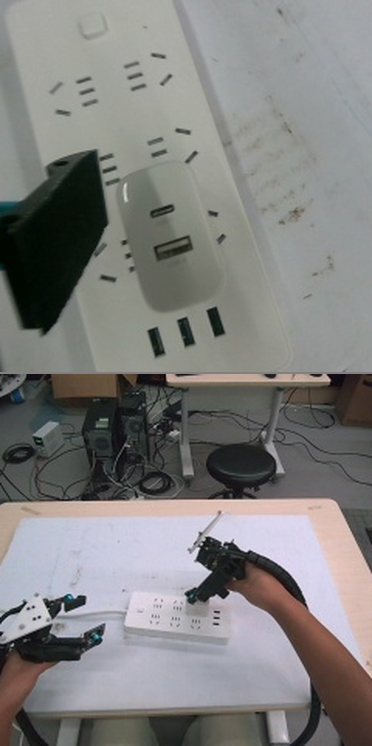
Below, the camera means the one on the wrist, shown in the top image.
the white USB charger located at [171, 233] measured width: 0.037 meters
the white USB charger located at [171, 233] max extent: 0.068 meters
